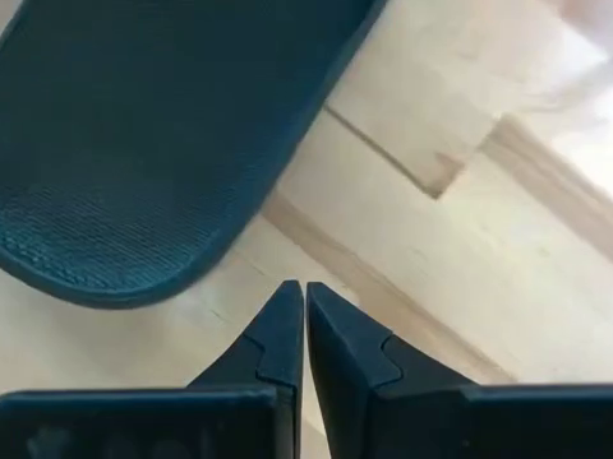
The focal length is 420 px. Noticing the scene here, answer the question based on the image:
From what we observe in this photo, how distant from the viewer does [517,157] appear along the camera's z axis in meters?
0.158

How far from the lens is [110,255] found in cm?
12.5

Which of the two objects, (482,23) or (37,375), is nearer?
(37,375)

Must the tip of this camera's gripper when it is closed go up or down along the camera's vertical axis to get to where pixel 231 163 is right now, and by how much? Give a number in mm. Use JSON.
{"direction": "up", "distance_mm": 40}

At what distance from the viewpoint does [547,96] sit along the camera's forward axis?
0.162m

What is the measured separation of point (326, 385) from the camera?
86 mm

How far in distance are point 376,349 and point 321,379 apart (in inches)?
0.96

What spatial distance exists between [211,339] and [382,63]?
0.379ft

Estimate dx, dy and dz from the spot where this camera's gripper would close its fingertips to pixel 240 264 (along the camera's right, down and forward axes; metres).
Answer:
(-0.025, -0.007, 0.031)

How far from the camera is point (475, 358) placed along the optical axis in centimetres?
14.8

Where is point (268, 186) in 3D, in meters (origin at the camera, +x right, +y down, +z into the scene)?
(-0.013, -0.014, 0.141)

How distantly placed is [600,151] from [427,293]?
0.282ft

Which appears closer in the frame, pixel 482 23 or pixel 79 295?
pixel 79 295

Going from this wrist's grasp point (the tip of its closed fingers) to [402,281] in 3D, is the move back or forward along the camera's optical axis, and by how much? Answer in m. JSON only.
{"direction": "forward", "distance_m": 0.038}

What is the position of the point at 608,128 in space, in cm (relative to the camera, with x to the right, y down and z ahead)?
(11.2, -3.8, 16.4)

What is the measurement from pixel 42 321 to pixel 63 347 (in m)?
0.011

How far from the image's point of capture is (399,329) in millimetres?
146

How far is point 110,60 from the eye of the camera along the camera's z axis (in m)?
0.131

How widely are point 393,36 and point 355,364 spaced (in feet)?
0.428

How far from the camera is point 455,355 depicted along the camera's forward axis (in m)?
0.148

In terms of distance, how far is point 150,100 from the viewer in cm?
13.2

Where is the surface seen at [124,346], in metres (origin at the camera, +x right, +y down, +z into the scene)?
(-0.060, 0.038, 0.133)

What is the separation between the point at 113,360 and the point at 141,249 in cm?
3.9

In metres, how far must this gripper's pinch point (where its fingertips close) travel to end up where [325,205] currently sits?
0.046
